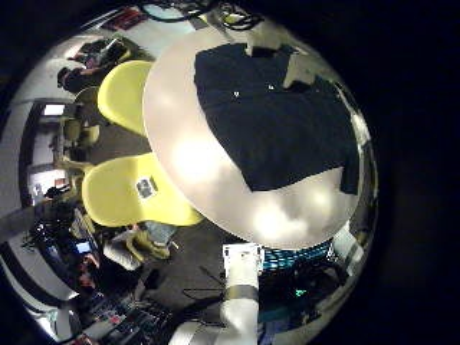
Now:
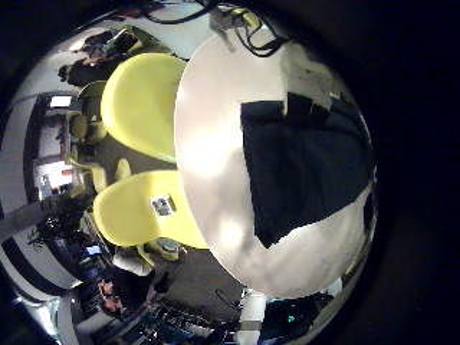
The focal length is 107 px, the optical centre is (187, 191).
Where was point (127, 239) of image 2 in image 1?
[112, 218]
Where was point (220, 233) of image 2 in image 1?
[175, 159]
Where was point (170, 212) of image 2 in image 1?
[152, 191]
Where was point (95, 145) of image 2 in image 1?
[87, 149]
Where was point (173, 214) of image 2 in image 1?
[155, 194]
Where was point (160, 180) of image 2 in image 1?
[143, 162]
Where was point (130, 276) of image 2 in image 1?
[117, 271]
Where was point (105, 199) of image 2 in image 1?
[93, 176]
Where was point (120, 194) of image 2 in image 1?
[106, 174]
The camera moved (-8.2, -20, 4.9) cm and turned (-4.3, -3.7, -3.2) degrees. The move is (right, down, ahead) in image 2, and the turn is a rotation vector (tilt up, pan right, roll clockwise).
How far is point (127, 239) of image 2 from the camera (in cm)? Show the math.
Match in image 1: (112, 218)
Lens distortion: too large to triangulate
Estimated depth ≈ 58.7 cm
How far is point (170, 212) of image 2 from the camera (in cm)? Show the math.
Match in image 1: (152, 191)
Lens distortion: small
Without the rotation = (152, 191) rotated by (4.3, 3.7, 3.2) degrees = (160, 181)
Shift in y = 181 - 212 = -31 px
Pixels from centre = 181 - 191 = -10 px
Depth = (focal length * move down - pixels from centre * move ahead) / shift = (107 * (-20) - (-10) * 4.9) / (-31) = (-2140 - (-49)) / (-31) = -2091 / (-31) = 67.5 cm
